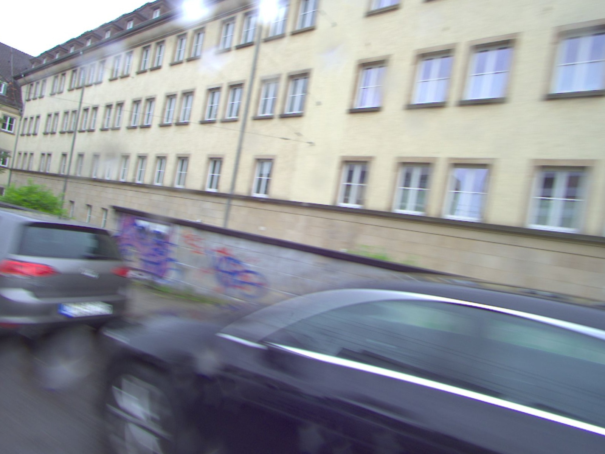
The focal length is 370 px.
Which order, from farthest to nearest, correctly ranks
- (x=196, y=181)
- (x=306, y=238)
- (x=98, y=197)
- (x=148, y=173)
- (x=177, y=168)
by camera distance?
(x=98, y=197), (x=148, y=173), (x=177, y=168), (x=196, y=181), (x=306, y=238)

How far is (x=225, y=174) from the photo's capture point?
19538mm

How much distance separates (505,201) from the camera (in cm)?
1164

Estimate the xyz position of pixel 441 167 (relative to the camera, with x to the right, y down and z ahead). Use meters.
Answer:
(4.71, -1.93, 12.95)

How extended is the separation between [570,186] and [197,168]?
17.2m

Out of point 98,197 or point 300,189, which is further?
point 98,197

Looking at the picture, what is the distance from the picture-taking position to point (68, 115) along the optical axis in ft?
114

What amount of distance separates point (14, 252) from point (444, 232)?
1167 cm

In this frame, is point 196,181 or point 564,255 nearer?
point 564,255

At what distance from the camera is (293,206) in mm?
16401

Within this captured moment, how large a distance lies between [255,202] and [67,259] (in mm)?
14012

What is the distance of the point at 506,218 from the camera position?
1158 centimetres

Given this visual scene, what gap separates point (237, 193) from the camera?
1881cm

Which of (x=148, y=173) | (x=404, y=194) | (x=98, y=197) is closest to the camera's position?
(x=404, y=194)

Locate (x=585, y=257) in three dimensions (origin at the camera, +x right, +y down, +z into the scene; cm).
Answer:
(759, 80, 1032)

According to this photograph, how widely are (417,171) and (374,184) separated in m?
1.62

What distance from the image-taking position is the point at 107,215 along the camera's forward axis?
91.5 feet

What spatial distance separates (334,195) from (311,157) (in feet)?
7.05

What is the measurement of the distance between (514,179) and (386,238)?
4.34 metres

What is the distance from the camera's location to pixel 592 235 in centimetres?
1030

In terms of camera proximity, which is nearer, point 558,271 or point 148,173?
point 558,271

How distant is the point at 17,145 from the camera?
42.0 m

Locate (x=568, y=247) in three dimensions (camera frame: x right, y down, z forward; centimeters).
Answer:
(728, 56, 1054)
